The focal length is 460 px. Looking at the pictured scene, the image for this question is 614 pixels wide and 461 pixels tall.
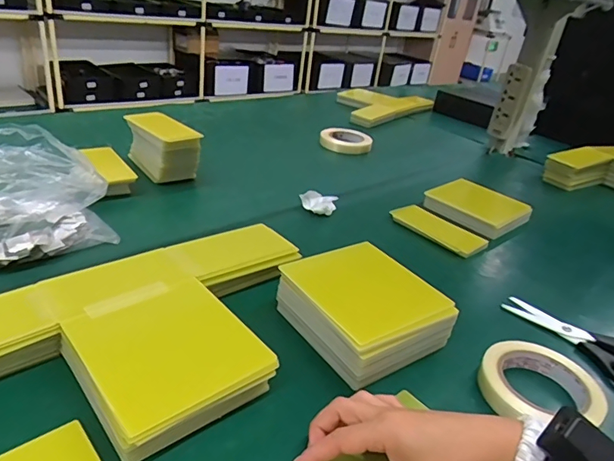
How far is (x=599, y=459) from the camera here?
271 mm

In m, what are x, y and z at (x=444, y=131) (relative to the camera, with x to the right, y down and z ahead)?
(0.370, -0.265, 1.239)

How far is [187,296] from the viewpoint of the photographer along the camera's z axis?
464mm

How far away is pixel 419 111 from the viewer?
4.370 feet

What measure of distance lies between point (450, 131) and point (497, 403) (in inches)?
37.41

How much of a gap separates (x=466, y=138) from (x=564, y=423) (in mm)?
1031

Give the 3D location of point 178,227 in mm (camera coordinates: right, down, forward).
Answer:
(-189, -4, 677)

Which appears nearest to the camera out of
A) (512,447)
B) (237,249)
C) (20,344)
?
(512,447)

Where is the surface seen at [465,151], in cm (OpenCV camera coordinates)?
(38.5, -19.1, 111.8)

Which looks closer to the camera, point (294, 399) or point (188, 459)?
point (188, 459)

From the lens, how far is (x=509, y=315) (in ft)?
1.89

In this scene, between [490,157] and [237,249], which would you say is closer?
[237,249]

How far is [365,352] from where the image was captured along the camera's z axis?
41.7 cm

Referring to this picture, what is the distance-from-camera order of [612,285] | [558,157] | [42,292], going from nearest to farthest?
[42,292], [612,285], [558,157]

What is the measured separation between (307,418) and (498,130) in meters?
0.88

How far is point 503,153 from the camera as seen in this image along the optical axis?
43.63 inches

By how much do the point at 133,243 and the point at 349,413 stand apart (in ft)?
1.24

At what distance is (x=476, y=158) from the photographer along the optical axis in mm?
1091

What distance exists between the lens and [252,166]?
87.7cm

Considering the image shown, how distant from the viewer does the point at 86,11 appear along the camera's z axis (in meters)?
2.31

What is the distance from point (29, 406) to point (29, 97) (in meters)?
2.57

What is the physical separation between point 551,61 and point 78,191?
3.263ft
